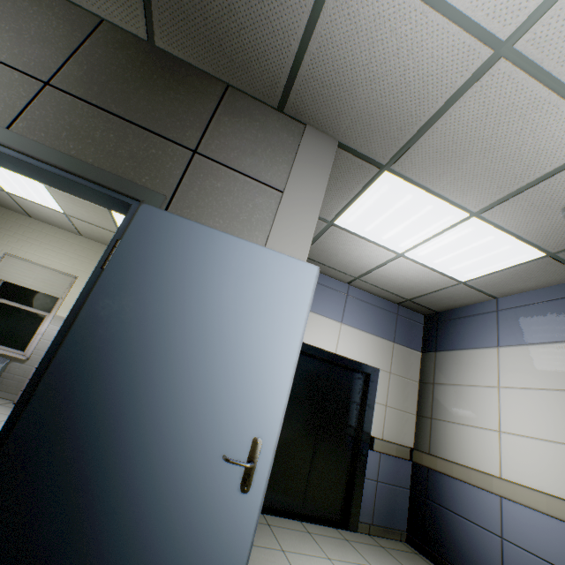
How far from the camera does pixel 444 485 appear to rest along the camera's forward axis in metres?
3.62

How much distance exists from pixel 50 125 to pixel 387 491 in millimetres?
5308

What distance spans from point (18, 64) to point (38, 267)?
5.29 meters

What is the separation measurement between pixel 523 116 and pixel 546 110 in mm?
113

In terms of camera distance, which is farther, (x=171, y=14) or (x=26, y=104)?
(x=171, y=14)

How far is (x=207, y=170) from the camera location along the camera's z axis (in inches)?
74.4

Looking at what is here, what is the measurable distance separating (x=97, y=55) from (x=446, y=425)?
210 inches

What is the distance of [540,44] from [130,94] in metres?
2.40

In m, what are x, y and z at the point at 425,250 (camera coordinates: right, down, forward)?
(1.69, -0.38, 3.33)

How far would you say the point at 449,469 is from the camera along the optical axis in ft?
11.8

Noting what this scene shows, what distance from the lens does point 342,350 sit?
4.36 m

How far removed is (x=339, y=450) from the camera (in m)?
4.02

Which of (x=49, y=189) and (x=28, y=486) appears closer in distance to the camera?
(x=28, y=486)

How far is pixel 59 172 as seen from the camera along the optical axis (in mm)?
1581

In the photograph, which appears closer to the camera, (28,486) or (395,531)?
(28,486)

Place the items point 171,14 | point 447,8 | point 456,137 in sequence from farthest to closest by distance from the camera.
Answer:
point 456,137, point 171,14, point 447,8

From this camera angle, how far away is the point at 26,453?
1.13 meters

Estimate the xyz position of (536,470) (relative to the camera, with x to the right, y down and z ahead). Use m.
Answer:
(2.54, 1.89, 2.83)

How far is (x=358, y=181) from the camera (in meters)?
2.65

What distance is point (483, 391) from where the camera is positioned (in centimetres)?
360

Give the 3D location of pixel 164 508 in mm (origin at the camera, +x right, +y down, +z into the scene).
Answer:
(-493, 946, 1181)

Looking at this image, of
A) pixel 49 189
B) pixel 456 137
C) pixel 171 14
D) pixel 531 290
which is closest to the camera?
pixel 171 14

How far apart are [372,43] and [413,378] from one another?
4.49 metres
